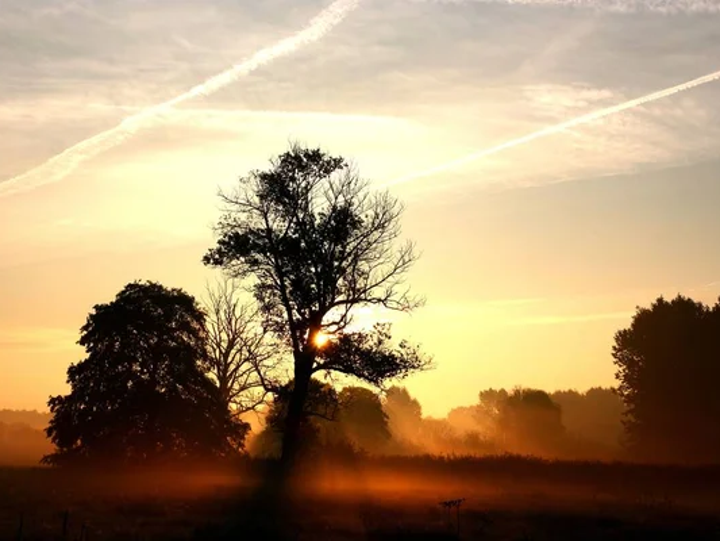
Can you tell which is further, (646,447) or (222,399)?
(646,447)

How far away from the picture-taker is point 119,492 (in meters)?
30.7

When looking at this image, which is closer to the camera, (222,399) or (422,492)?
(422,492)

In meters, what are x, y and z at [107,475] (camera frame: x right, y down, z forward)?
(-12.55, 10.16, 36.63)

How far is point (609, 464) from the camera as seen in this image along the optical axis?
149ft

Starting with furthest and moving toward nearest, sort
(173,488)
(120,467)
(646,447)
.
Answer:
(646,447) > (120,467) > (173,488)

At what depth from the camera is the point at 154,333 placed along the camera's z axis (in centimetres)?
4140

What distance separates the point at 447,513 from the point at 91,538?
43.2 feet

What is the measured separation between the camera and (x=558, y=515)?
2870 cm

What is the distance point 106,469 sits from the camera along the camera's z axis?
3790 centimetres

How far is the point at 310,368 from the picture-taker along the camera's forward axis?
36.4 meters

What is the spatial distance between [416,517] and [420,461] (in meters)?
19.0

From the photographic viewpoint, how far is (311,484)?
36.8 metres

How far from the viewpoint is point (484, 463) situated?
4606 centimetres

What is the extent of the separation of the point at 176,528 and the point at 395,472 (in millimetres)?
22645

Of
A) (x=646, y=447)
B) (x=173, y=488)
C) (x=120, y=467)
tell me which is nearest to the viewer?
(x=173, y=488)

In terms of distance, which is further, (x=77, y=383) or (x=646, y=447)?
(x=646, y=447)

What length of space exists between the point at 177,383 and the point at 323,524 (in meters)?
17.7

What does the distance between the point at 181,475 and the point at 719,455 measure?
182ft

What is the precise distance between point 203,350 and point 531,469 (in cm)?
2124

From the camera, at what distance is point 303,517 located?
2715 cm

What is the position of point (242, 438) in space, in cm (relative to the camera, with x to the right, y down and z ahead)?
(-687, 982, 4326)

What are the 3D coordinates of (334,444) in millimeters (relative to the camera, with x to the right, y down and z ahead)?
(-1511, 10168, 43508)
